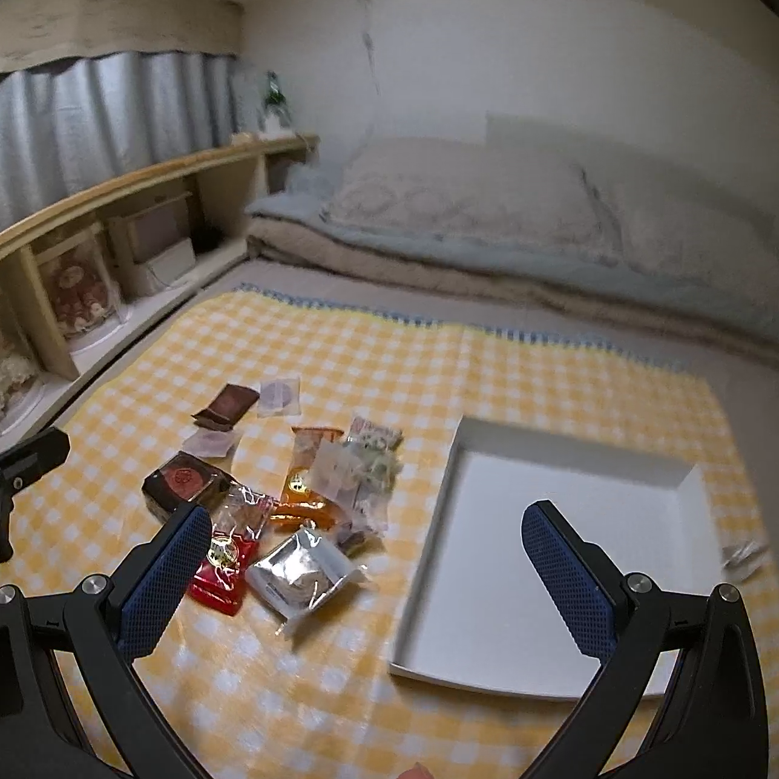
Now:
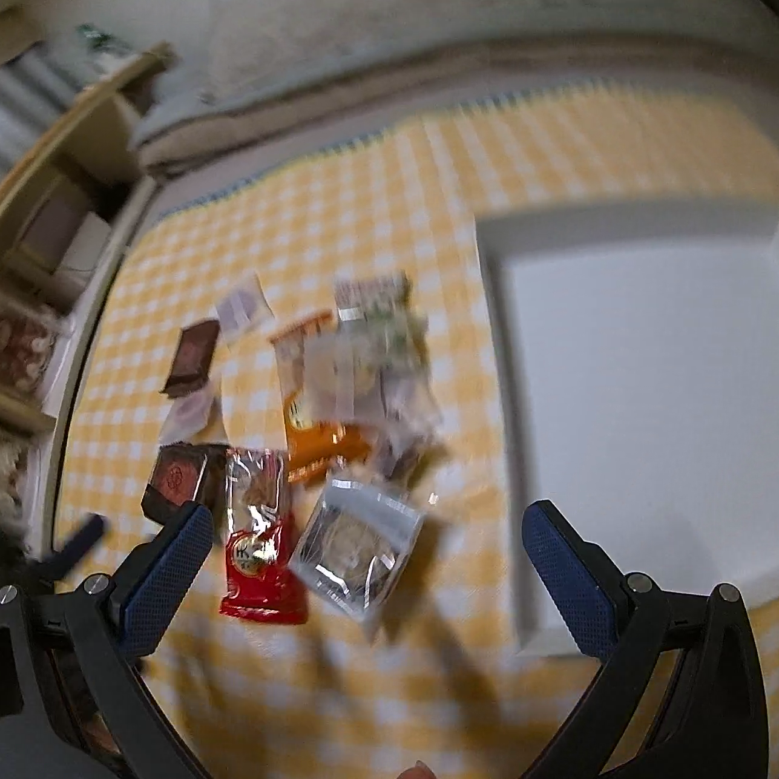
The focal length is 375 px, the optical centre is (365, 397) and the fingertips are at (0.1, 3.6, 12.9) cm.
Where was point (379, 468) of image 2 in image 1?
[336, 536]
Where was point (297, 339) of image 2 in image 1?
[314, 437]
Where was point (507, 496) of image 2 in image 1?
[410, 586]
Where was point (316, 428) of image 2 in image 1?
[307, 495]
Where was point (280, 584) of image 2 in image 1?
[232, 580]
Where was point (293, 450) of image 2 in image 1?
[284, 501]
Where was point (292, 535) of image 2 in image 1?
[254, 555]
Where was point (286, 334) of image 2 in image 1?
[307, 430]
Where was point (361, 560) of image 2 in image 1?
[303, 581]
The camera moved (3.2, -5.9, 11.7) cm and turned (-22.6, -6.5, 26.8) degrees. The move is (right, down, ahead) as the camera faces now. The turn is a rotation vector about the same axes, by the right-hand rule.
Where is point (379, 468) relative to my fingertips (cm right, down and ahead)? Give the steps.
Match in image 1: (336, 536)
Lens distortion: too large to triangulate
Depth: about 23.7 cm
Right of the camera = (x - centre x) * depth / focal length = (379 - 365) * 23.7 / 375 = 0.9 cm
Down from the camera = (y - centre y) * depth / focal length = (468 - 397) * 23.7 / 375 = 4.5 cm
From the fingertips = (right, down, depth) - fingertips = (0.9, 4.5, 23.7) - (0.1, 3.6, 12.9) = (0.8, 0.9, 10.8) cm
Between the fingers? no
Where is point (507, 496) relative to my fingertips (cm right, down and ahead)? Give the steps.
Match in image 1: (410, 586)
Lens distortion: too large to triangulate
Depth: about 20.2 cm
Right of the camera: about 8.3 cm
Down from the camera: about 5.8 cm
From the fingertips = (right, down, depth) - fingertips = (8.3, 5.8, 20.2) - (0.1, 3.6, 12.9) = (8.2, 2.2, 7.3) cm
Between the fingers? no
